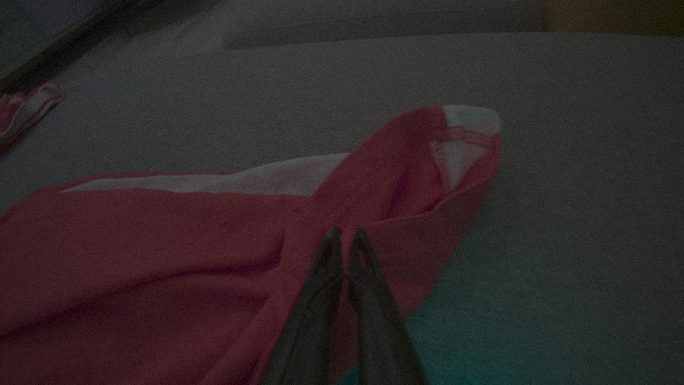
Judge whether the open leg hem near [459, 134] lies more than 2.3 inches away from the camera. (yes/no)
Yes.
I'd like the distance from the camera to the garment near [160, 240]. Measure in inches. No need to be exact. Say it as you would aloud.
Five inches.
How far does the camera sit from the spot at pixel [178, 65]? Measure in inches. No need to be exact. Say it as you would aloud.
Twelve inches.
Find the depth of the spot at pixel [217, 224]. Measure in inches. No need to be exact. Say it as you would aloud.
Five inches.
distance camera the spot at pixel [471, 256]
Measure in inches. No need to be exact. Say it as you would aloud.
Five inches.
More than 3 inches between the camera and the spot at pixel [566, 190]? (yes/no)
Yes.
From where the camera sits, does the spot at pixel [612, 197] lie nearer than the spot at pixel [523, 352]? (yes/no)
No.
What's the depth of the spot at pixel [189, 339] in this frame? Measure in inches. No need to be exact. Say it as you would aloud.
Four inches.
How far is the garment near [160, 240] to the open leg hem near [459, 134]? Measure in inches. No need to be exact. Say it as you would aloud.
Six inches.
